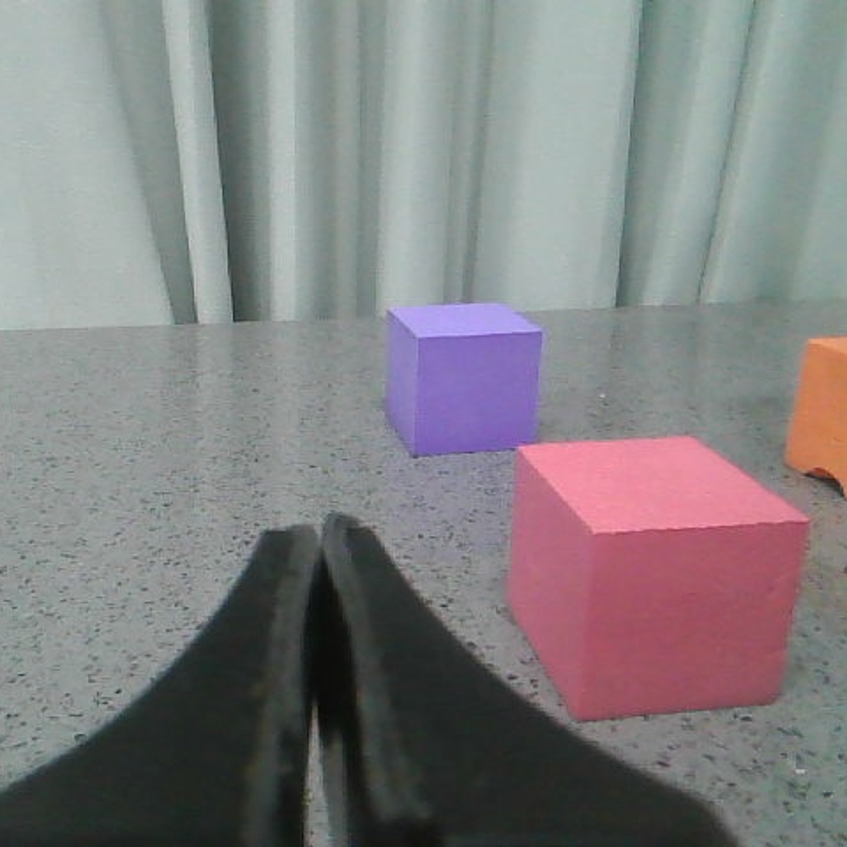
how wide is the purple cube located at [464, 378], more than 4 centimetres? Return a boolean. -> True
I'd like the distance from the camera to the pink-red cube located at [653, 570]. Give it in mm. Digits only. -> 228
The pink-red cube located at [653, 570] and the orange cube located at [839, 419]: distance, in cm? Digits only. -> 19.6
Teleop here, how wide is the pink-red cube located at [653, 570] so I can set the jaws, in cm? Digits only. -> 8.7
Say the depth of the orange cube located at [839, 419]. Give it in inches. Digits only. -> 14.5
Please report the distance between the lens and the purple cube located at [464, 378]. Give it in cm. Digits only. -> 40.4
